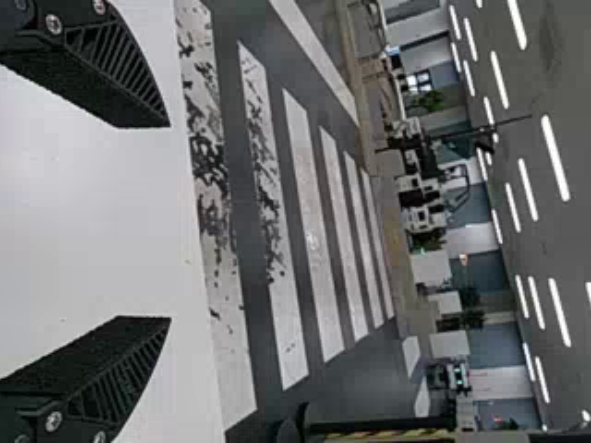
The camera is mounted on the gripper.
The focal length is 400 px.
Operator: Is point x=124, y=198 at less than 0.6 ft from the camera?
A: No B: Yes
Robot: A
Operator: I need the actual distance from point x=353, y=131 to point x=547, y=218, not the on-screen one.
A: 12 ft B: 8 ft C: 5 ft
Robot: A
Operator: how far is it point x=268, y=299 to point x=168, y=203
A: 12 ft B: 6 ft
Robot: B
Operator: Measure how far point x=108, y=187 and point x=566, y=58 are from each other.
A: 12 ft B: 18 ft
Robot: B
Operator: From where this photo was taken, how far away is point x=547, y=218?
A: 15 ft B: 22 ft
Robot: B
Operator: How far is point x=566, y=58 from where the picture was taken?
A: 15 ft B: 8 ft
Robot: A
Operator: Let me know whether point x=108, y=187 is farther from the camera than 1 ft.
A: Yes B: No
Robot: A
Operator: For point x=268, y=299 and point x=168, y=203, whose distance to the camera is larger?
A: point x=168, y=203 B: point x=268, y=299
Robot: B
